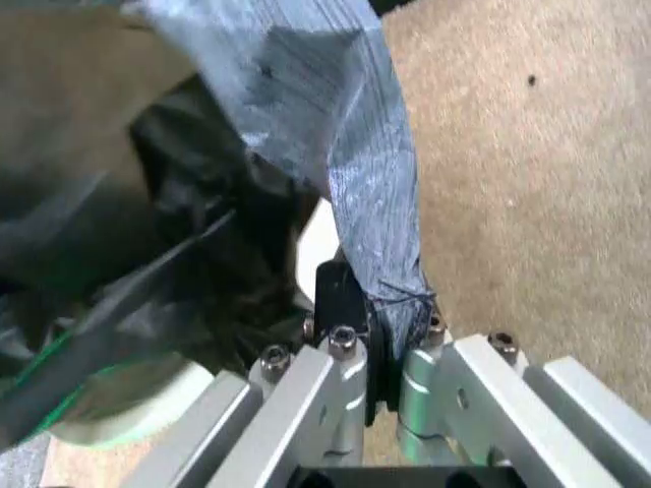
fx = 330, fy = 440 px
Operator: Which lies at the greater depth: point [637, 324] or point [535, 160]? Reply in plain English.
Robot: Point [535, 160], it's more distant.
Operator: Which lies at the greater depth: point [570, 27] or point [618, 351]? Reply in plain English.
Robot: Point [570, 27], it's more distant.
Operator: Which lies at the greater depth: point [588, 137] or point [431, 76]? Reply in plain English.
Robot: Point [431, 76], it's more distant.
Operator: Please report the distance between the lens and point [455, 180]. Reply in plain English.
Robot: The depth is 0.414 metres.
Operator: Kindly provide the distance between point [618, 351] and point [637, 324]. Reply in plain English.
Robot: 0.025 metres
